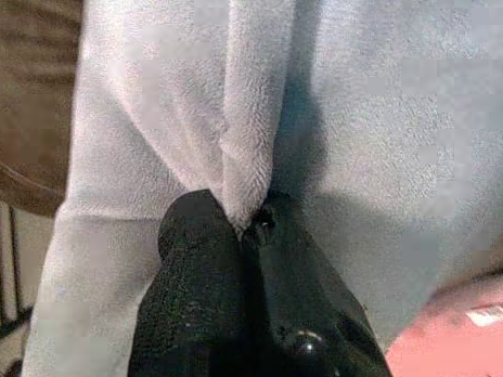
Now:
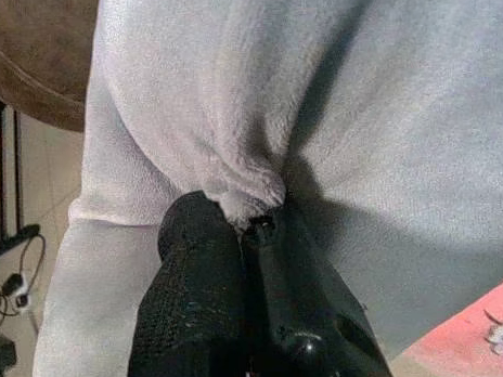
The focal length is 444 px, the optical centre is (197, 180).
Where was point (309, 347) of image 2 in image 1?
on the gripper
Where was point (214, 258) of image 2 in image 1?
on the gripper
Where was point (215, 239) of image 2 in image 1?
on the gripper
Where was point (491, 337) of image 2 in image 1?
out of view
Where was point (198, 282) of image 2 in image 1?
on the gripper
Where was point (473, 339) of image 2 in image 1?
out of view
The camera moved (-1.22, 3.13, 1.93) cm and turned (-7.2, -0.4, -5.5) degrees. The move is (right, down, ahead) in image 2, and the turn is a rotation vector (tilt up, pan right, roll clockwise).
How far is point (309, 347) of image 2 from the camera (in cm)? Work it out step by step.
Same point in image 1: it moves with the camera, so can't triangulate
Estimated depth ≈ 5.7 cm
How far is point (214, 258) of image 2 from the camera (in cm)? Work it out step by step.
Same point in image 1: it moves with the camera, so can't triangulate
Estimated depth ≈ 6.7 cm
